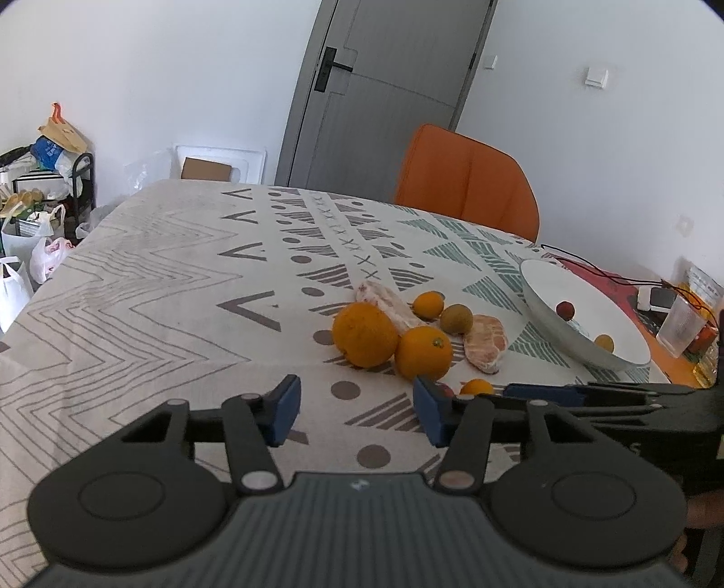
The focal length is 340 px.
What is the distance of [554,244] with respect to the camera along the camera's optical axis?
107.5 centimetres

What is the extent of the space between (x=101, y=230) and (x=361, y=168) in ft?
5.090

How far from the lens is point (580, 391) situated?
179 millimetres

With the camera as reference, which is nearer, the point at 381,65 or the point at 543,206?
the point at 543,206

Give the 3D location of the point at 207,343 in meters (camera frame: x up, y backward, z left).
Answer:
(-0.025, -0.191, 0.093)

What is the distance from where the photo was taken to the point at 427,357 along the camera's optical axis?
203 millimetres

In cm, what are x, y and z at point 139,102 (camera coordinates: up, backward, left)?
(94.4, -112.4, 103.7)

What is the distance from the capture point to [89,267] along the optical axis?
0.688 ft

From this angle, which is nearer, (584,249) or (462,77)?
(584,249)

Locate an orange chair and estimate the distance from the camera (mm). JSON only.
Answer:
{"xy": [468, 181], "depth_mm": 843}

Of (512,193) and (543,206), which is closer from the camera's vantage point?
(512,193)

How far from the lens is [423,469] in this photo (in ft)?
0.533

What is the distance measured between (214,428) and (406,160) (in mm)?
739

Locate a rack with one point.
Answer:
(40, 190)

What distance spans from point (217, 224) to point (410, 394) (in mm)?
258

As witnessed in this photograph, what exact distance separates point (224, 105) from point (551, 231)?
1507 mm

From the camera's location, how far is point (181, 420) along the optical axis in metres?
0.079

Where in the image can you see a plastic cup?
[679,325]

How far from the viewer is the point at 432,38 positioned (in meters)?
1.299

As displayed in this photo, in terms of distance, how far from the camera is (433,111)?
61.24 inches
